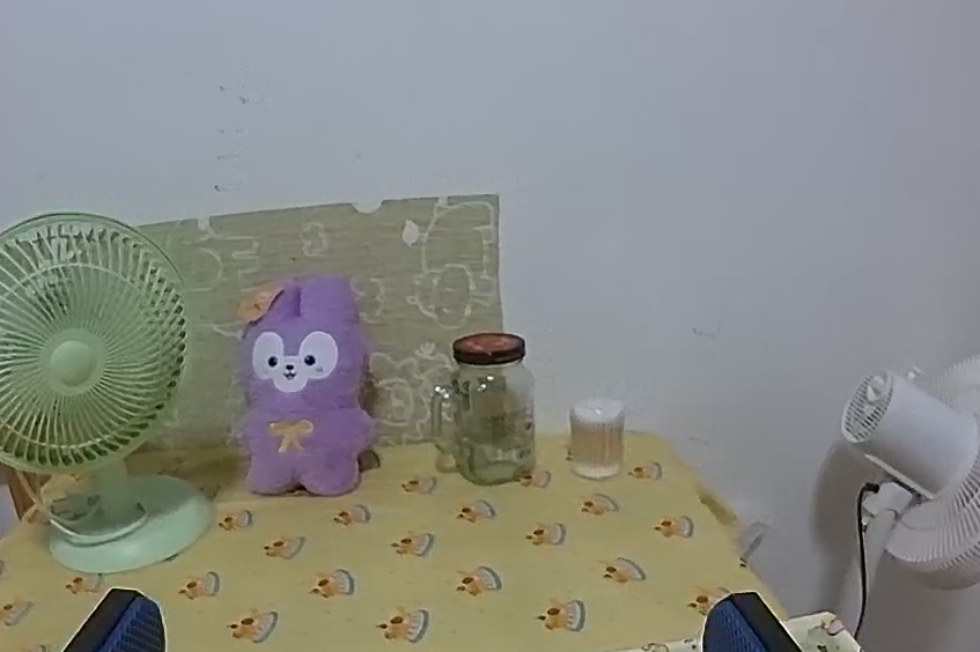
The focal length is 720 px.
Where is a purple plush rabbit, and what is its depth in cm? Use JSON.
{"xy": [306, 348], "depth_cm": 70.9}
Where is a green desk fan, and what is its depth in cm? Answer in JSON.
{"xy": [61, 338], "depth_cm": 48.4}
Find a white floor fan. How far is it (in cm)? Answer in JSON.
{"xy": [960, 442], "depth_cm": 63.9}
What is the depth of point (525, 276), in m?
0.77
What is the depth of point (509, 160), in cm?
72.3
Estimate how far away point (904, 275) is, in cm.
77.1
